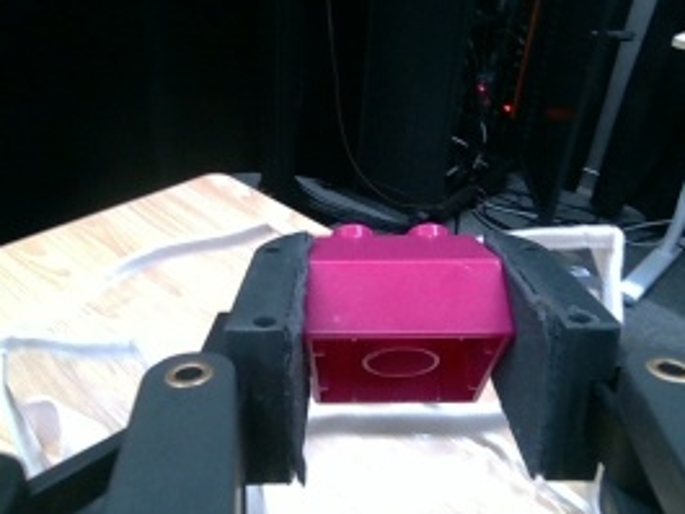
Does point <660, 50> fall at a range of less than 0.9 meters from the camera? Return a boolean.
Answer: false
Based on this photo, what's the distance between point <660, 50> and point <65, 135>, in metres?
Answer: ~1.71 meters
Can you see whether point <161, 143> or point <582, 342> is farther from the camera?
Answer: point <161, 143>
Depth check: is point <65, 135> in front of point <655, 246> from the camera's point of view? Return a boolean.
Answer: true
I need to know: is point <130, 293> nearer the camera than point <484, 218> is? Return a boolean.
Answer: true
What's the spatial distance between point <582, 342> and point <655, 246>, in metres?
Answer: ~2.05 meters
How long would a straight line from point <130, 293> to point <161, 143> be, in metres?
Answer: ~1.13 meters
